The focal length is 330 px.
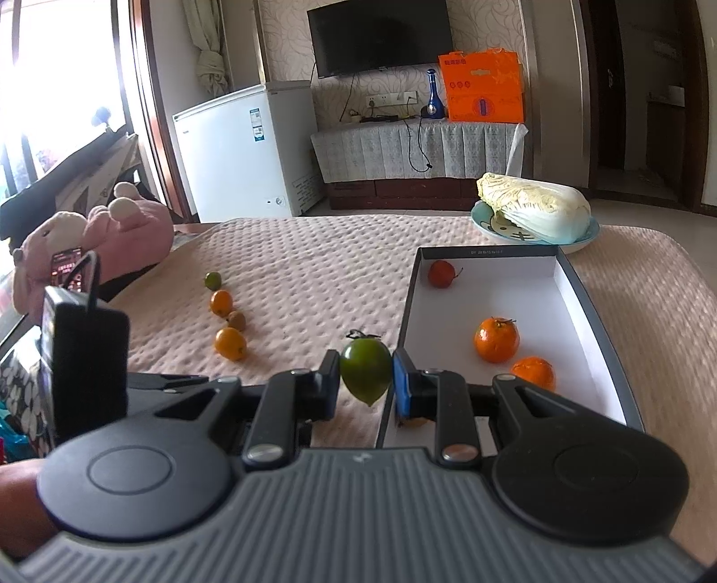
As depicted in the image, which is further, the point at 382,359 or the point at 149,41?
the point at 149,41

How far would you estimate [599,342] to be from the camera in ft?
0.73

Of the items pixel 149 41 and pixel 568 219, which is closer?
pixel 568 219

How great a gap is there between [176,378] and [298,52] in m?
2.44

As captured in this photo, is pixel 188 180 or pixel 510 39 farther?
pixel 188 180

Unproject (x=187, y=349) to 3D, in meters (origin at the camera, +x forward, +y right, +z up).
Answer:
(0.343, -0.207, -0.087)

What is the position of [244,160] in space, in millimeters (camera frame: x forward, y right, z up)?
(1834, -730, 694)

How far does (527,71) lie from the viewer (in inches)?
60.64

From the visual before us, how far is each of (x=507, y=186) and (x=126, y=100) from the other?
248.2 centimetres

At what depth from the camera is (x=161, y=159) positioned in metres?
2.02

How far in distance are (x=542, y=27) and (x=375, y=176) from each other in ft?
4.76

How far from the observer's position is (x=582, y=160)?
1.69 m

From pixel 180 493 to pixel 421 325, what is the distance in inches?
11.84

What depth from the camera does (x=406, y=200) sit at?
1.88 metres

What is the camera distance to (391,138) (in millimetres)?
1710

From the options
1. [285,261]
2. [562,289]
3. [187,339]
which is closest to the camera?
[562,289]

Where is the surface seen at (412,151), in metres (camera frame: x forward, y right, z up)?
(1.706, 0.255, 0.671)

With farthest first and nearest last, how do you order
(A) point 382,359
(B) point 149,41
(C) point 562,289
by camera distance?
(B) point 149,41 > (C) point 562,289 > (A) point 382,359

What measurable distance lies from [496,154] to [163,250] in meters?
1.57

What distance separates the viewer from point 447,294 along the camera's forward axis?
36.4 cm

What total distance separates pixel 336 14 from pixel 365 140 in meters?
0.96

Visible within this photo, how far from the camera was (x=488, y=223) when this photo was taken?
503 mm

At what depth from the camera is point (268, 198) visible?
1934 mm
